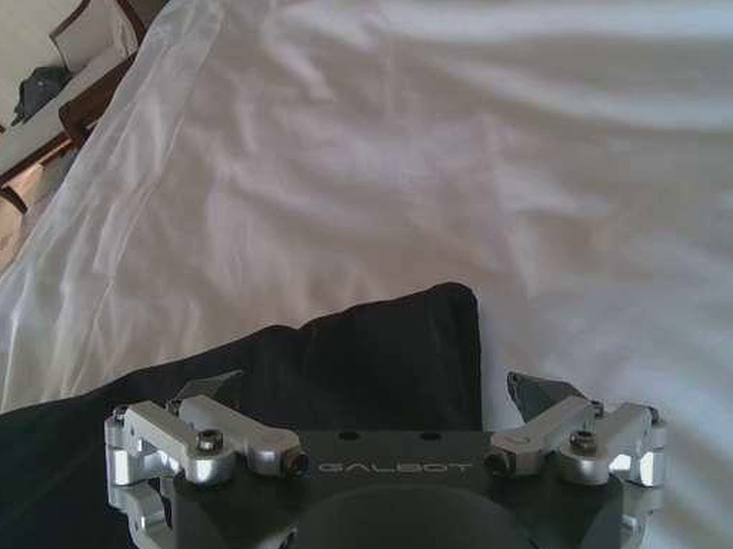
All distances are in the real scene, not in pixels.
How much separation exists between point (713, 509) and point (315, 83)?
497mm

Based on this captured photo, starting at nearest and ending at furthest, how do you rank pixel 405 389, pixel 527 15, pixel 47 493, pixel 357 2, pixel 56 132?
pixel 405 389, pixel 47 493, pixel 527 15, pixel 357 2, pixel 56 132

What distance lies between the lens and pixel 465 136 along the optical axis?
39.3 cm

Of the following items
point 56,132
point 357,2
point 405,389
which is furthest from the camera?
point 56,132

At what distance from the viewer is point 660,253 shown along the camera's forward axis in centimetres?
25.6

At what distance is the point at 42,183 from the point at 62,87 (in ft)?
2.657

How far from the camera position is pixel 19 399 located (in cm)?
52.6

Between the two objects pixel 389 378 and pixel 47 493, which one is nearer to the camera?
pixel 389 378

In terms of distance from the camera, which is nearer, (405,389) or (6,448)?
(405,389)

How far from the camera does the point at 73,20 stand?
10.838 feet

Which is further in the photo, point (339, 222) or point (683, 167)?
point (339, 222)

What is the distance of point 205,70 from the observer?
80.2 centimetres

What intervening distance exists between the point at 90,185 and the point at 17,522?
588 mm

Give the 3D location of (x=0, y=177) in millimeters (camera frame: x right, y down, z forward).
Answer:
(-2306, -608, 3409)

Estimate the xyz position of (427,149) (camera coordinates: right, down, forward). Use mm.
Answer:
(45, -92, 409)

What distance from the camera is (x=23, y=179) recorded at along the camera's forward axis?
3.942m

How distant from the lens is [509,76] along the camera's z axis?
1.323 ft

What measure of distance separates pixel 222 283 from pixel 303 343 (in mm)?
171

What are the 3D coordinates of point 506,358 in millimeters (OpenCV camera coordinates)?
(67, 40, 273)

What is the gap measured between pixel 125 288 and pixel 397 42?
1.149 ft

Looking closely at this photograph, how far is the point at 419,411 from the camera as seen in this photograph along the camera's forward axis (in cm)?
25.7

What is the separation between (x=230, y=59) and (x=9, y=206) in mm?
4081

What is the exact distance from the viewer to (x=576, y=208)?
11.99 inches
